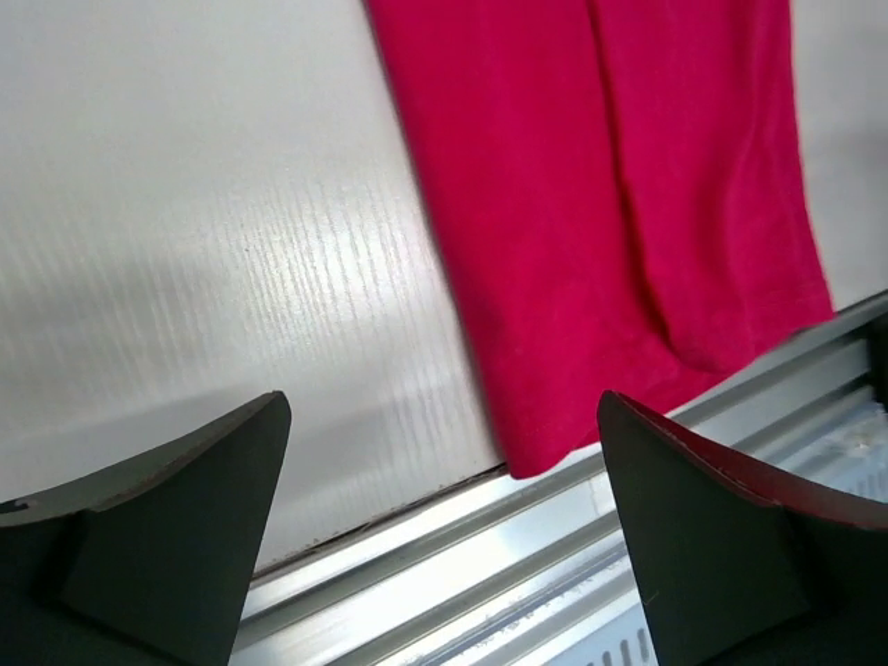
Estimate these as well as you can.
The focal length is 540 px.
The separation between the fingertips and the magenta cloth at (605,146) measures fifteen centimetres.
